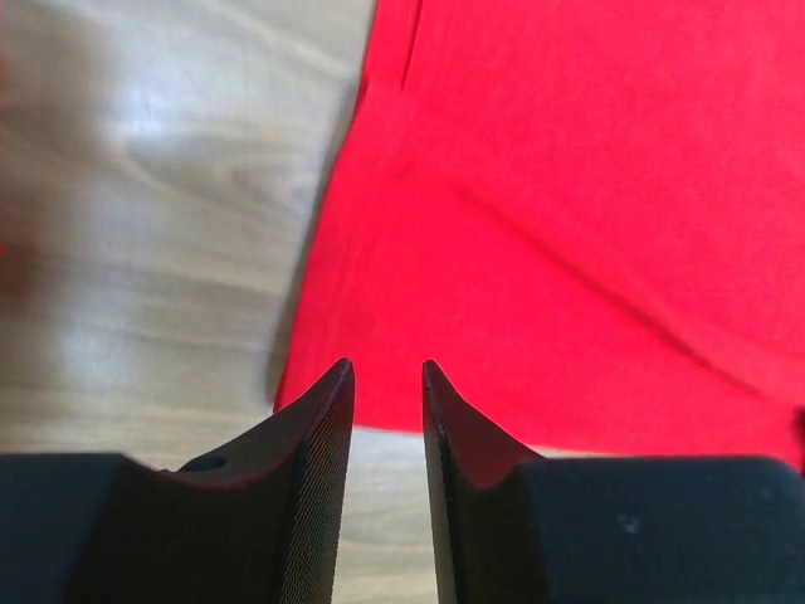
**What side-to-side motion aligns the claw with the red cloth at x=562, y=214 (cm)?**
8.3 right

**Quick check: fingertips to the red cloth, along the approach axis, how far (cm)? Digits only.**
10.7

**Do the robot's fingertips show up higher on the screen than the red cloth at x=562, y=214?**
no

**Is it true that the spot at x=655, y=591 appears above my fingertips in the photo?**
no

